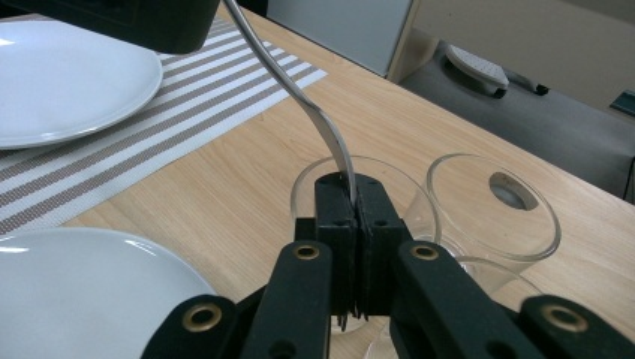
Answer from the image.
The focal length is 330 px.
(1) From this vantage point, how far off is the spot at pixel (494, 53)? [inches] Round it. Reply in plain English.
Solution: Measured from the camera, the spot at pixel (494, 53) is 49 inches away.
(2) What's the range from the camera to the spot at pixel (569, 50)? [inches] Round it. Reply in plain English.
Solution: Measured from the camera, the spot at pixel (569, 50) is 43 inches away.
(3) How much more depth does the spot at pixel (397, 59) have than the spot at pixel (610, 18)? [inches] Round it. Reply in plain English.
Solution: The spot at pixel (397, 59) is farther from the camera than the spot at pixel (610, 18) by 19 inches.
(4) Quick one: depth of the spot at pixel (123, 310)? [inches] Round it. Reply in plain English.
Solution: From the lens, the spot at pixel (123, 310) is about 7 inches away.
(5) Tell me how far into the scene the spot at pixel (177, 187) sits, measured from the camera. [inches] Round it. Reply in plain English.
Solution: Relative to the camera, the spot at pixel (177, 187) sits at a depth of 10 inches.
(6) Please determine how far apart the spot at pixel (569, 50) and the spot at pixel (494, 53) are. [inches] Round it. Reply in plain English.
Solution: A straight line from the spot at pixel (569, 50) to the spot at pixel (494, 53) would be 9 inches long.
